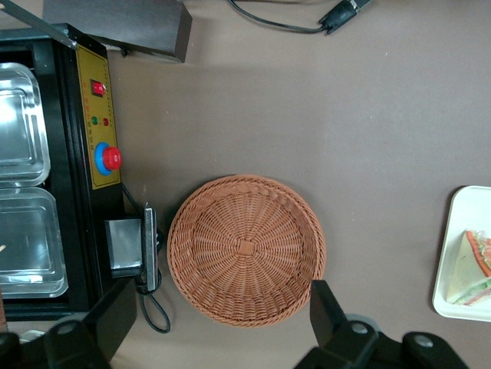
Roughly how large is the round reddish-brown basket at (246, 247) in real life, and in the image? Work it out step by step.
Physical size ≈ 28.8 cm
Edges: (167, 250), (324, 250)
Size in the image = 324 - 167 = 157 px
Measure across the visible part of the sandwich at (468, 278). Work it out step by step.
Physical size ≈ 14.3 cm
Edges: (468, 231), (468, 305)
Size in the image = 305 - 231 = 74 px
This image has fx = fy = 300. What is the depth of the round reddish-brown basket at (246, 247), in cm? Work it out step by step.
Depth = focal length · physical size / size in the image = 300 · 28.8 / 157 = 55.0 cm
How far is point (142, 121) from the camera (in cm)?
57.4
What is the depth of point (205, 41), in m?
0.545
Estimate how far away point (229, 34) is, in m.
0.541
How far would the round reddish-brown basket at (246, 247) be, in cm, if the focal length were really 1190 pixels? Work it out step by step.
Depth = focal length · physical size / size in the image = 1190 · 28.8 / 157 = 218.3 cm
